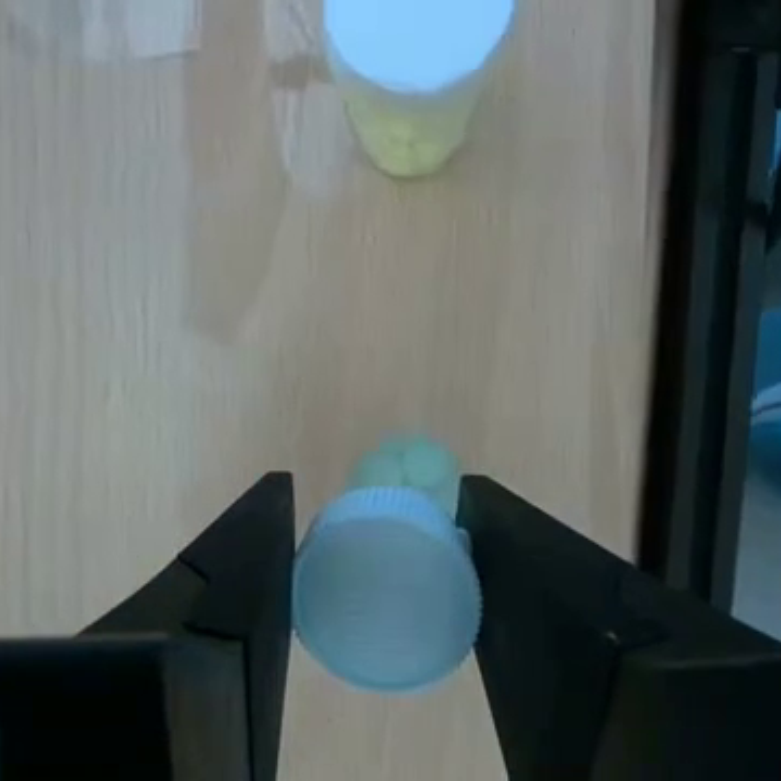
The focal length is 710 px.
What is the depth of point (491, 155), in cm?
15.8
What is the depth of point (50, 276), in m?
0.172
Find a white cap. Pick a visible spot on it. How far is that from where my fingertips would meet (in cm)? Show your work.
Where the fingertips would meet: pixel (381, 519), depth: about 11.0 cm
White cap: pixel (385, 582), depth: about 9.2 cm
Forward = object depth - fingertip depth = 9.2 - 11.0 = -1.8 cm
Right of the fingertips: about -0.1 cm
Down from the fingertips: about 0.5 cm
Distance = sqrt(forward^2 + right^2 + down^2) = sqrt((-1.8)^2 + (-0.1)^2 + 0.5^2) = 1.9 cm
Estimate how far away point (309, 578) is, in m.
0.094
